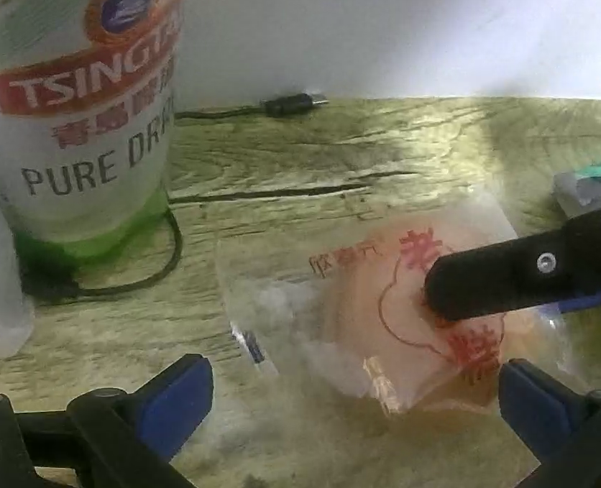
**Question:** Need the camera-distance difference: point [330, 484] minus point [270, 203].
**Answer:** Roughly -3.6 cm.

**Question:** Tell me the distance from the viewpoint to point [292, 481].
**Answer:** Roughly 16.4 cm.

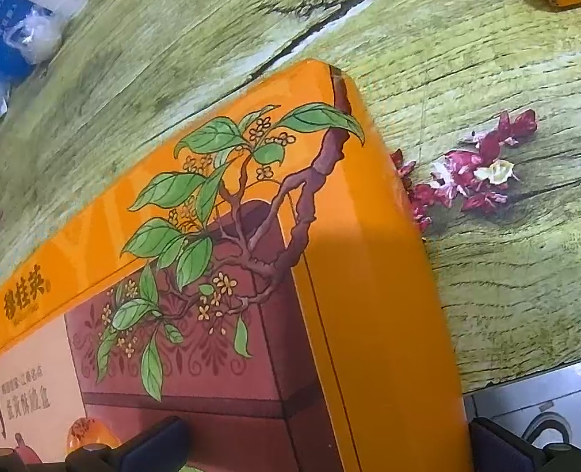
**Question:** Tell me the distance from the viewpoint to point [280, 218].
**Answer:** Roughly 11.9 cm.

